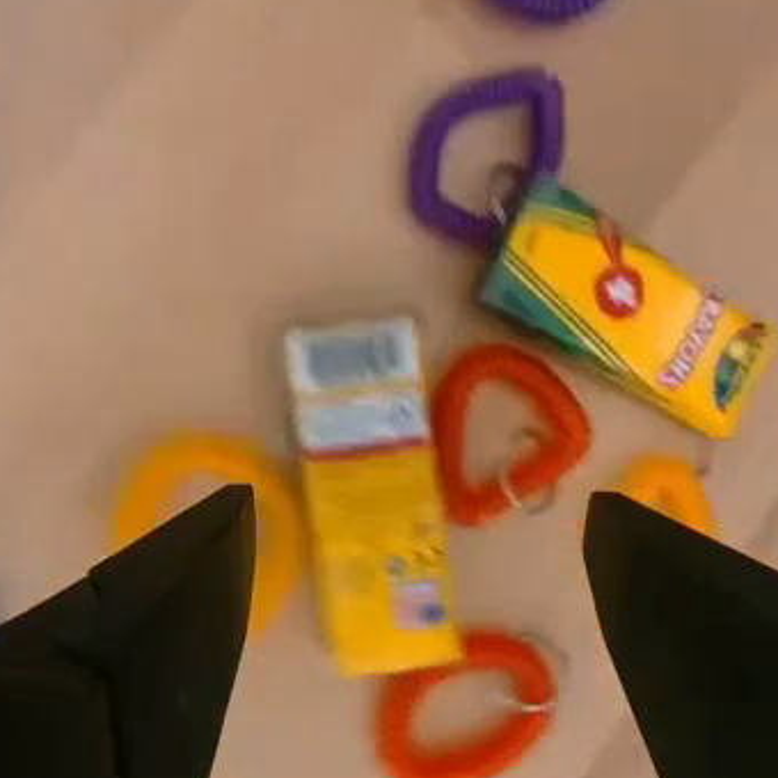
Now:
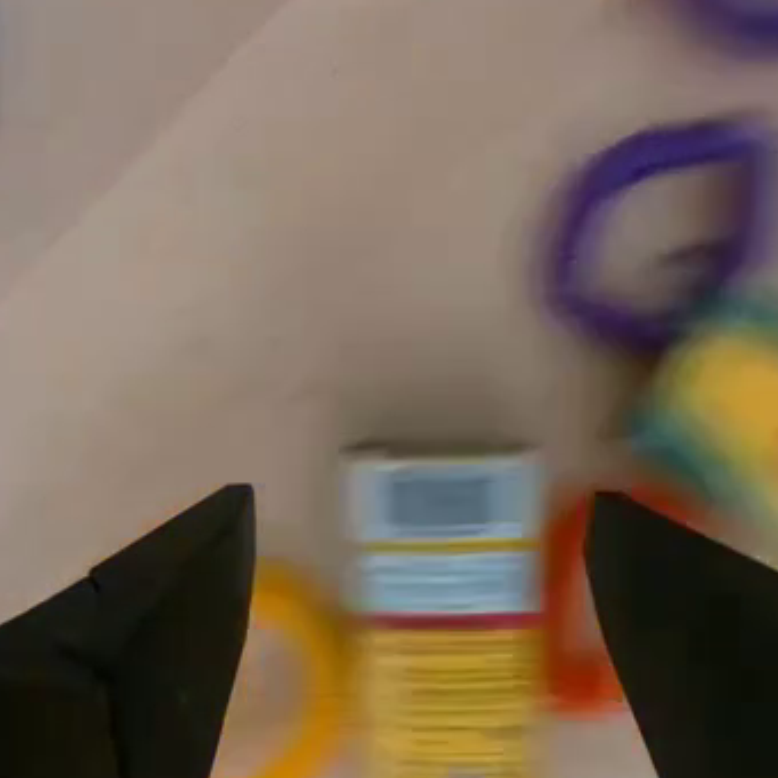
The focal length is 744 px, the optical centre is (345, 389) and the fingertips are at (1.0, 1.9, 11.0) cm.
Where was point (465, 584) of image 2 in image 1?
[372, 419]
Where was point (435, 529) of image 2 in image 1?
[344, 380]
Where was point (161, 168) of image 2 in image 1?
[108, 130]
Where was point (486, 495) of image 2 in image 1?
[379, 351]
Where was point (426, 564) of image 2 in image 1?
[342, 406]
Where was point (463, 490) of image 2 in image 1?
[362, 350]
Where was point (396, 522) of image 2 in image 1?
[316, 378]
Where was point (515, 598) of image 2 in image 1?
[411, 426]
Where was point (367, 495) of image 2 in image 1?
[292, 361]
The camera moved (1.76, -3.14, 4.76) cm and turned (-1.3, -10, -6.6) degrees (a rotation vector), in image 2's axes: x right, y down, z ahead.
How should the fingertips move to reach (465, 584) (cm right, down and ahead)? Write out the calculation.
In image 1: (372, 419)
Lens distortion: small
Without the rotation = (372, 419) rotated by (1.3, 10, 6.6) degrees = (501, 413)
Shift in y = 413 - 584 = -171 px
Pixels from centre = 413 - 389 = 24 px
Depth = (focal length × move down - pixels from centre × move ahead) / shift = (744 × (-3.14) - 24 × 4.76) / (-171) = (-2336.16 - 114.24) / (-171) = -2450.4 / (-171) = 14.3 cm
Right of the camera = (x - centre x) × depth / focal length = (465 - 345) × 14.3 / 744 = 2.3 cm
Down from the camera = (y - centre y) × depth / focal length = (584 - 389) × 14.3 / 744 = 3.7 cm
Offset = (right, down, depth) - fingertips = (2.3, 3.7, 14.3) - (1.0, 1.9, 11.0) = (1.3, 1.8, 3.3) cm
Between the fingers? no
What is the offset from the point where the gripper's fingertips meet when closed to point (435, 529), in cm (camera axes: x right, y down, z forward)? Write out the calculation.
In image 1: (344, 380)
Lens distortion: small
Without the rotation = (344, 380) rotated by (1.3, 10, 6.6) degrees = (477, 370)
Shift in y = 370 - 529 = -159 px
Pixels from centre = 370 - 389 = -19 px
Depth = (focal length × move down - pixels from centre × move ahead) / shift = (744 × (-3.14) - (-19) × 4.76) / (-159) = (-2336.16 - (-90.44)) / (-159) = -2245.72 / (-159) = 14.1 cm
Right of the camera = (x - centre x) × depth / focal length = (435 - 345) × 14.1 / 744 = 1.7 cm
Down from the camera = (y - centre y) × depth / focal length = (529 - 389) × 14.1 / 744 = 2.7 cm
Offset = (right, down, depth) - fingertips = (1.7, 2.7, 14.1) - (1.0, 1.9, 11.0) = (0.7, 0.8, 3.1) cm
Between the fingers? no
